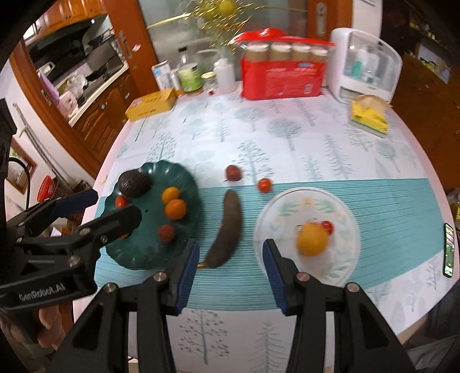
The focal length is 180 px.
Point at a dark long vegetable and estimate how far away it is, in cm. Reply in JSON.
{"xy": [222, 249], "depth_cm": 25.8}
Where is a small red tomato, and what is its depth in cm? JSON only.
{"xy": [264, 184], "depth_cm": 30.9}
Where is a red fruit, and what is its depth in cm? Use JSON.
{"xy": [122, 201], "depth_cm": 32.1}
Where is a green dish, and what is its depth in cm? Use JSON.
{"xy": [141, 250], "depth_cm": 28.5}
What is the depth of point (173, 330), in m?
0.218
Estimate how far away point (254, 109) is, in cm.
46.3
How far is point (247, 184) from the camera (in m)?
0.338
